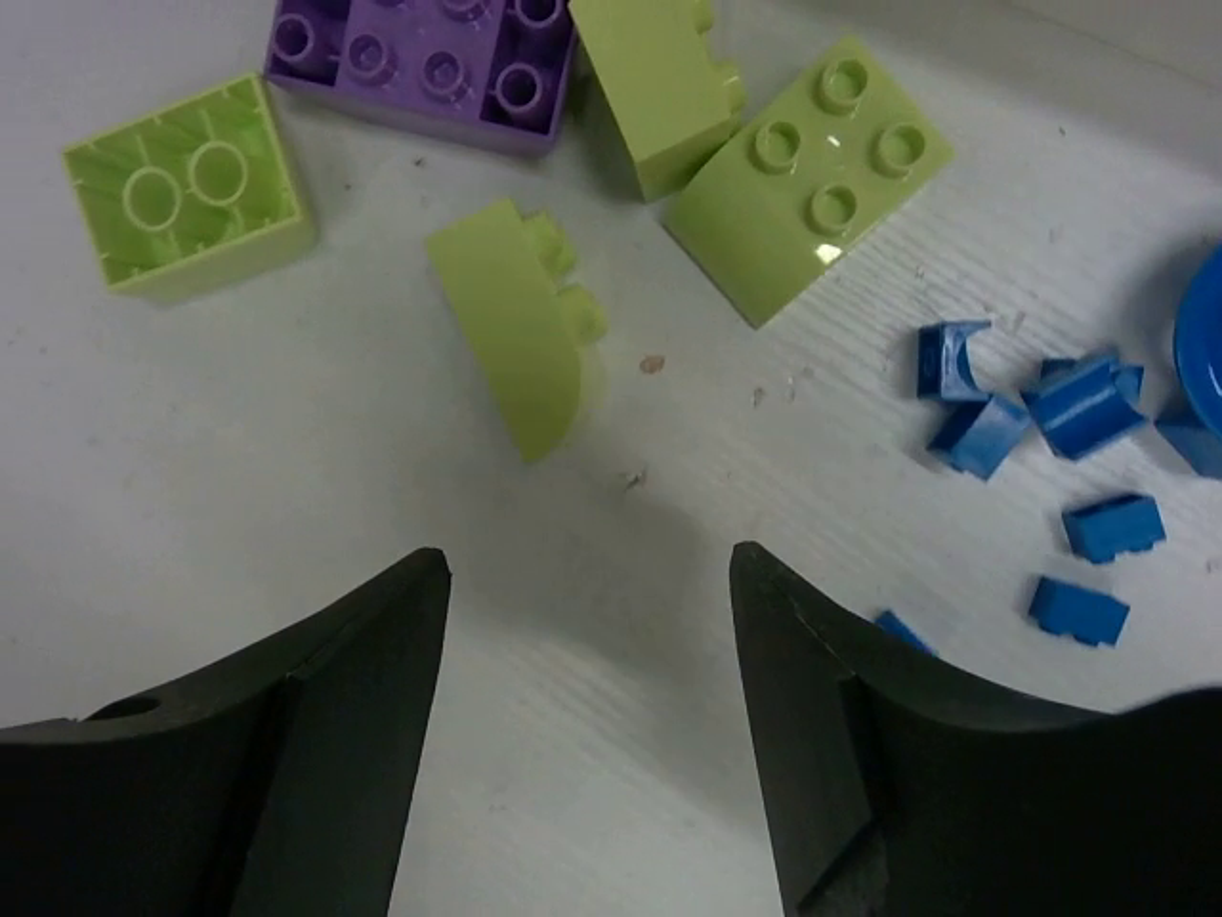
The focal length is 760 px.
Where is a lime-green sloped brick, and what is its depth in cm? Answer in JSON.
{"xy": [531, 329], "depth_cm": 14.5}
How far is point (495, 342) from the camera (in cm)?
14.6
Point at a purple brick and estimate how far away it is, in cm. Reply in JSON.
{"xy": [464, 71], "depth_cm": 14.9}
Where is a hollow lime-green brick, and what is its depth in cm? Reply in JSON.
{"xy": [188, 191], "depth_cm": 16.1}
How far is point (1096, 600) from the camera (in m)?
0.163
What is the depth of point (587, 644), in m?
0.184
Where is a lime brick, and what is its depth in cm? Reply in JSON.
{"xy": [676, 104], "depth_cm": 13.7}
